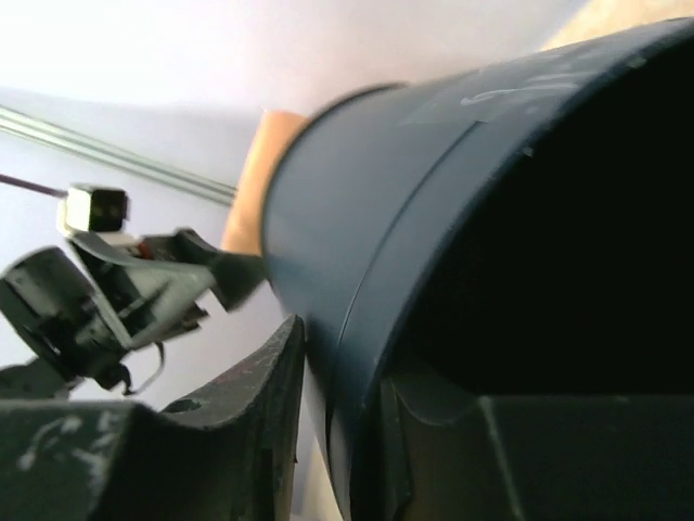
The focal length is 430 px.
How far away does the spot at 238,165 sit from the point where this was shot?

The depth is 80.4 centimetres.

How far away does the spot at 188,357 sit from the point where this was shot?

The depth is 76.4 centimetres.

How far away does the spot at 244,316 sit from the point where this was shot?

The depth is 82.4 centimetres.

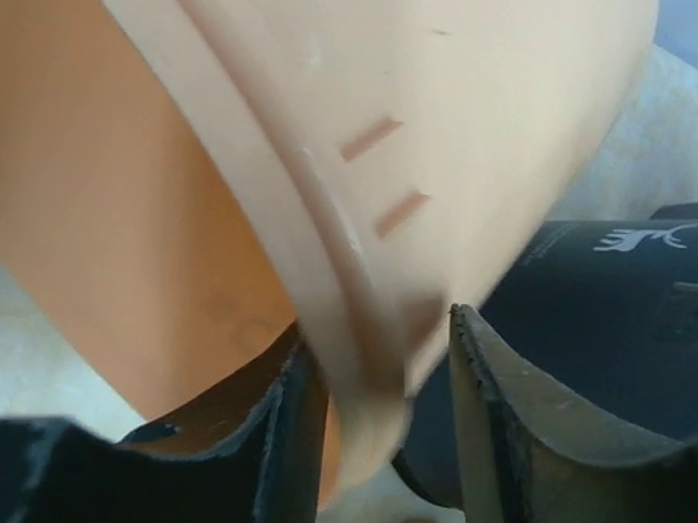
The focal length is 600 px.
How far away does the spot at 560,14 sit from the point where this was shot?

The depth is 14.0 centimetres.

How far away does the spot at 405,499 sit from the point where this was shot?

The depth is 43.4 centimetres.

How far away does the spot at 554,166 sit from the point where this was shot?

The depth is 16.3 centimetres.

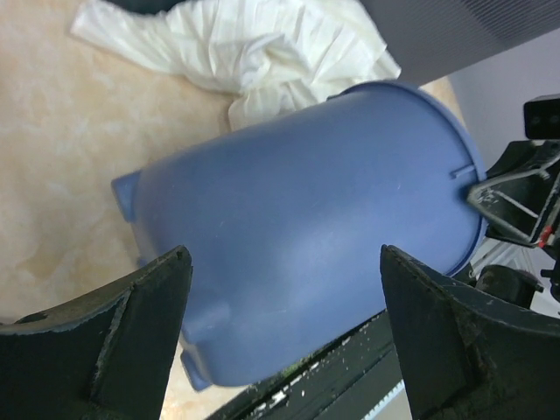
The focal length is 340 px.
How far away does the spot at 255,280 sit from the point where this was shot?

The depth is 22.1 centimetres.

How far away does the spot at 231,263 sit from the point where this was shot?

The depth is 22.0 centimetres.

How far away does the spot at 101,327 sit from the point where this was shot?

The depth is 7.7 centimetres.

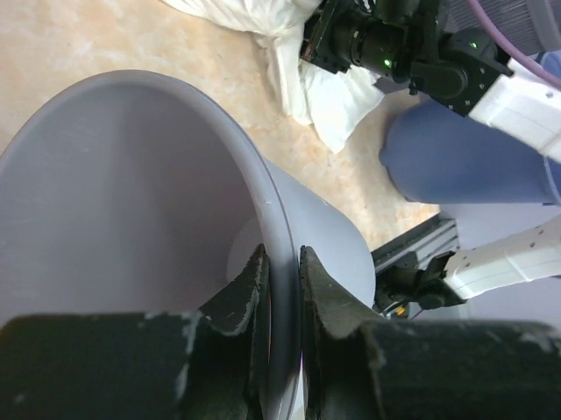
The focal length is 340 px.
How far away does the spot at 516,255 sit from the point where this was shot?

The depth is 44.0 centimetres.

How far away does the spot at 148,166 sit from the point where this was shot?

The depth is 21.9 centimetres.

How far away does the spot at 222,250 sit from the point where this was shot?

The depth is 23.8 centimetres.

